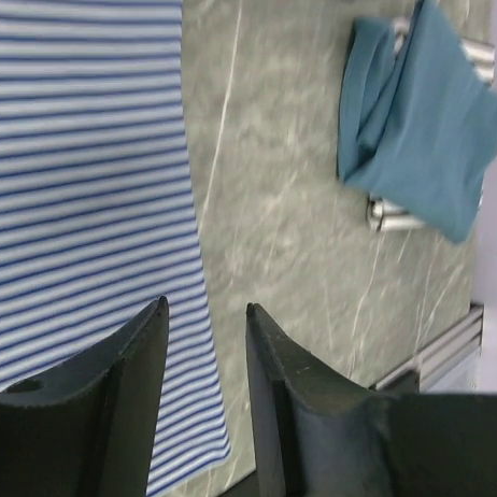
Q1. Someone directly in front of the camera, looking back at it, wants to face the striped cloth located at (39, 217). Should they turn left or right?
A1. Right

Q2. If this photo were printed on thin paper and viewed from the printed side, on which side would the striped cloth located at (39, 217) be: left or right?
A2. Left

